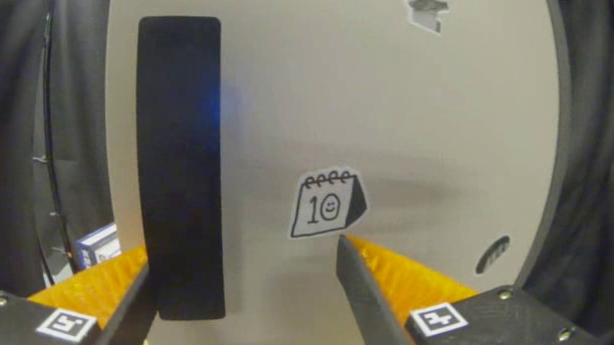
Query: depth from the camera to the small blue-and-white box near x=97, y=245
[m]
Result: About 0.491 m
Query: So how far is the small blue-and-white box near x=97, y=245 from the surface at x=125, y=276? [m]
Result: About 0.500 m
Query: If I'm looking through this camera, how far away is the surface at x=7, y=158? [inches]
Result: About 21.5 in
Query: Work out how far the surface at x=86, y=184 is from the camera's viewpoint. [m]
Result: About 0.705 m
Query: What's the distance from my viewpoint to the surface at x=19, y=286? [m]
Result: About 0.615 m
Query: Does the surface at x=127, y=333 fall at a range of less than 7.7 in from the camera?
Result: Yes
